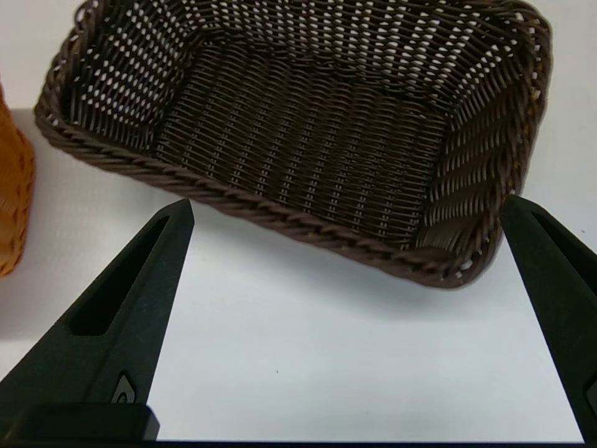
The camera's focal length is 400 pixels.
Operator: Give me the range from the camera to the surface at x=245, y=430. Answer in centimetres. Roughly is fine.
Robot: 30 cm
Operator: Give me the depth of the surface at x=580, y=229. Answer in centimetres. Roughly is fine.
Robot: 32 cm
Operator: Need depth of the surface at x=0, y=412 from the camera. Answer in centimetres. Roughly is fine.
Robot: 6 cm
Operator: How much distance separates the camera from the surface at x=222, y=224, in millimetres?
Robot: 338 mm
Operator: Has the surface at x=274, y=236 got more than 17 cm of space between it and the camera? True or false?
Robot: true
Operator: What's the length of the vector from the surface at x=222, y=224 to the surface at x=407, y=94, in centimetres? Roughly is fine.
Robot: 19 cm
